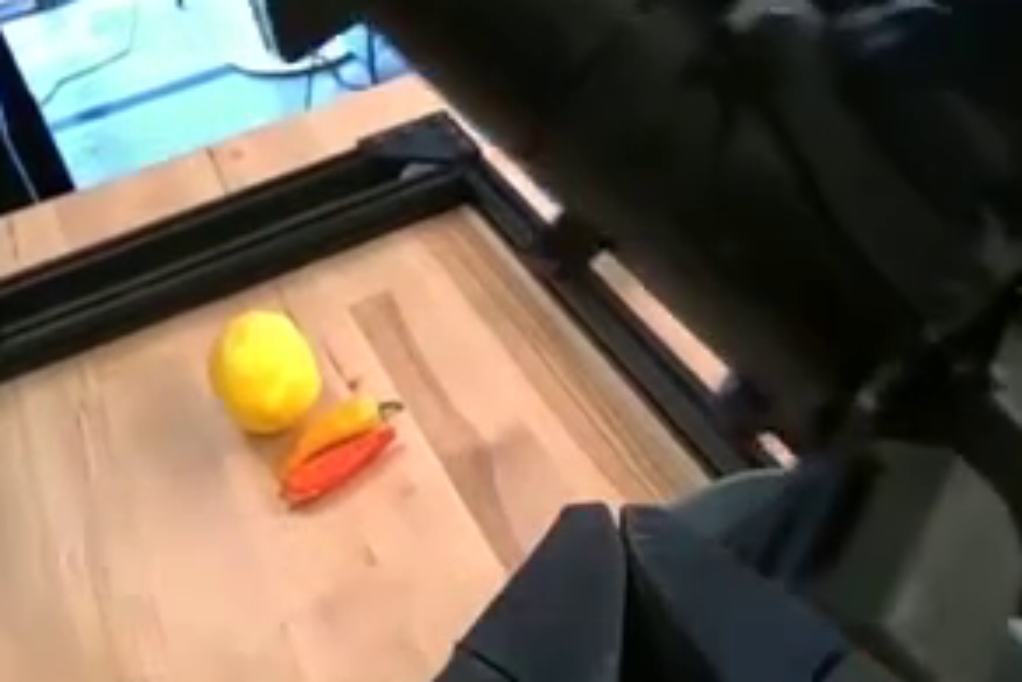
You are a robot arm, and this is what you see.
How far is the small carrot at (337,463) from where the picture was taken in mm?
514 mm
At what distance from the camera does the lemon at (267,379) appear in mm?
524 mm
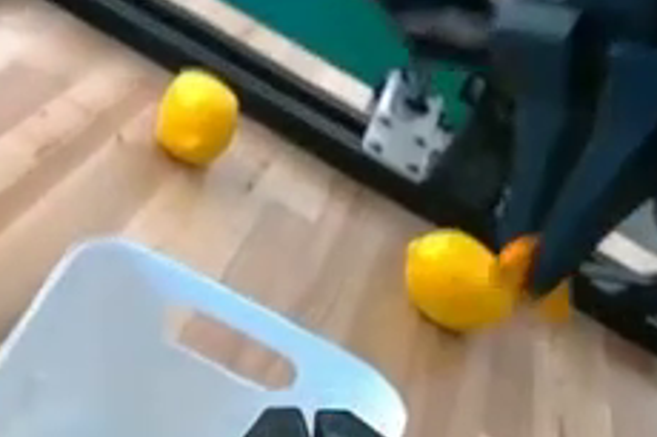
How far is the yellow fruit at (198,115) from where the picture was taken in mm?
562 mm
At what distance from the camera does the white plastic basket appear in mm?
375 mm
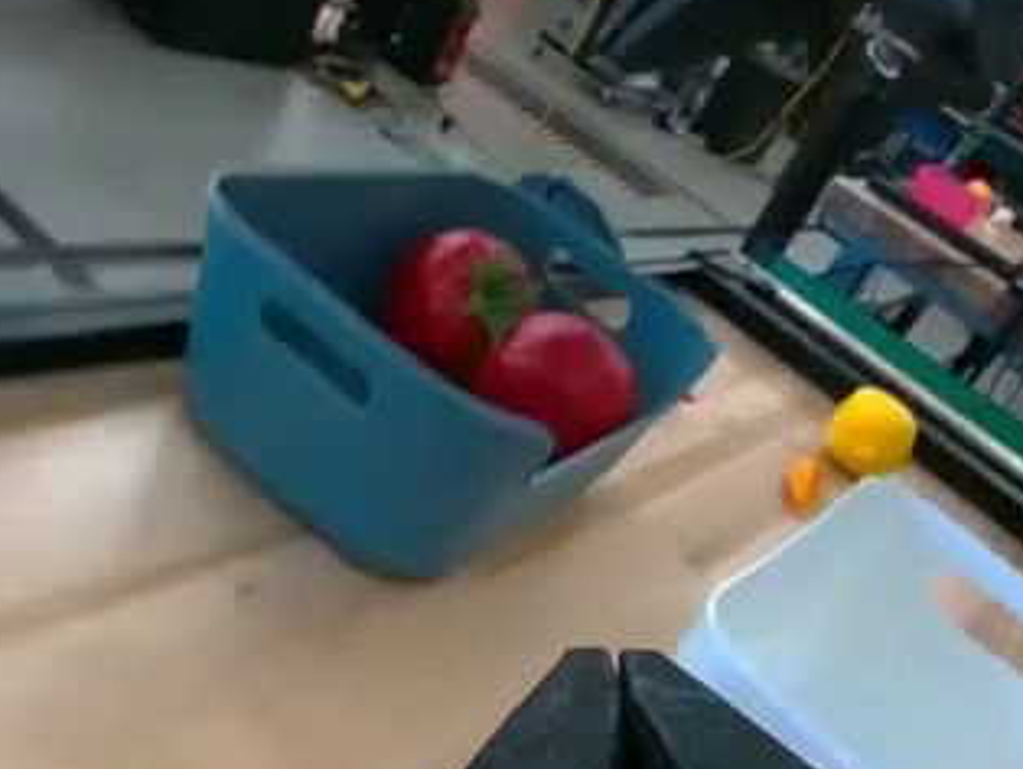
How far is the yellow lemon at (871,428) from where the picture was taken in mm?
623 mm
